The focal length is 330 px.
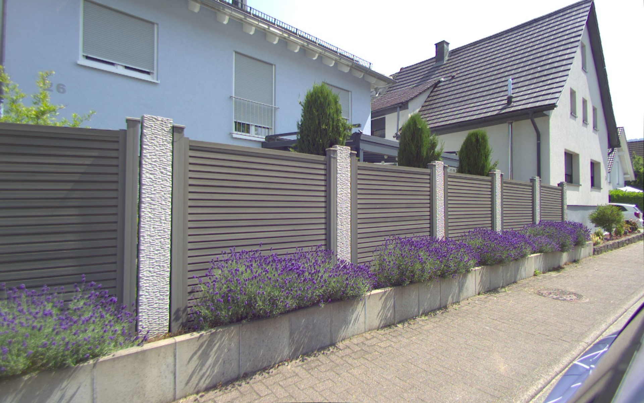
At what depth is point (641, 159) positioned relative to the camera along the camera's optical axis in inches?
1465

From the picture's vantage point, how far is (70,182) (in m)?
2.70

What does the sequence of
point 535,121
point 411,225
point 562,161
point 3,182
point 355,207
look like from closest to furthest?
1. point 3,182
2. point 355,207
3. point 411,225
4. point 535,121
5. point 562,161

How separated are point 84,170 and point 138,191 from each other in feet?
1.40

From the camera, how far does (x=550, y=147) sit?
11.2 metres

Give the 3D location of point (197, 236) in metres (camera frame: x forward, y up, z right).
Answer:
(3.21, -0.36, -1.16)

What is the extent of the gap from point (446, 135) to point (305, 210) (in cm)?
1179

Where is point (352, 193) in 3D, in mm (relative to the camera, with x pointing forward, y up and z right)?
(4490, 56, 463)

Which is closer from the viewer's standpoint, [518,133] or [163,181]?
[163,181]

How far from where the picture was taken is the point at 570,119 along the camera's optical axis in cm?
1244

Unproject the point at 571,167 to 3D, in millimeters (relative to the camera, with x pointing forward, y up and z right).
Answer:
(13289, 1163, 10129)

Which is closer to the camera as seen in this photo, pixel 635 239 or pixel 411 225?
pixel 411 225

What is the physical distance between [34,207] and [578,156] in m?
16.9

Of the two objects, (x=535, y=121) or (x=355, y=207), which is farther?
(x=535, y=121)

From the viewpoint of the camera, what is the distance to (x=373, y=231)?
477 cm

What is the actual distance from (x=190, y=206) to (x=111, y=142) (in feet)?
2.73

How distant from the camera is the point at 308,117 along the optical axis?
4470 millimetres

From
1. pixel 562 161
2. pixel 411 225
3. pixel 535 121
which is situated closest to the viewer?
pixel 411 225

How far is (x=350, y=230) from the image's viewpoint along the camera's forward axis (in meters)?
4.44

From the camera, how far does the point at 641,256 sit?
9.25 m

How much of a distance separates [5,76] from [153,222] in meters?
1.95

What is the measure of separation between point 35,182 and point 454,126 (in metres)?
13.2

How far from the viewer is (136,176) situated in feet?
9.42
